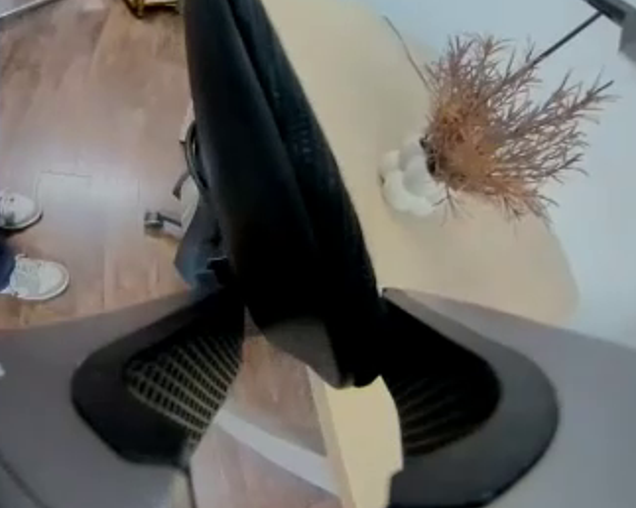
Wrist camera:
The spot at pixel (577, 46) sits 61cm from the camera.
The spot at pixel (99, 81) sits 86cm from the camera.
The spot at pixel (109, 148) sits 86cm from the camera.
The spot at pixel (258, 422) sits 93cm from the camera.
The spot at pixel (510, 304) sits 51cm from the camera.
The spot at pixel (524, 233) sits 67cm from the camera.
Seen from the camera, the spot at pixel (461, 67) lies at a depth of 26cm.
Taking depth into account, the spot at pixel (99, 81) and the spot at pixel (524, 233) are 152cm apart.
